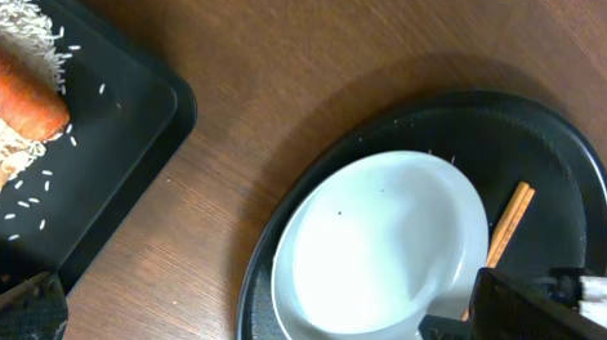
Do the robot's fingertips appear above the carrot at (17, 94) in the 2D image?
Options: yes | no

no

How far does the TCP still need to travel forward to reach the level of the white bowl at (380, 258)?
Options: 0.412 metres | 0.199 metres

0.199 metres

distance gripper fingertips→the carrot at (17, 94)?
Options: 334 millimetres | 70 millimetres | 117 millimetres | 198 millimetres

198 millimetres

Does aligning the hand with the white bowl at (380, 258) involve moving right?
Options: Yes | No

Yes

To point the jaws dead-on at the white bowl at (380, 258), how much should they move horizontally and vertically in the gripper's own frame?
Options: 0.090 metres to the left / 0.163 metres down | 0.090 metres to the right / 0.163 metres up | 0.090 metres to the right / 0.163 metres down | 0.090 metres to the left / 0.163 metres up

0.090 metres to the right / 0.163 metres down

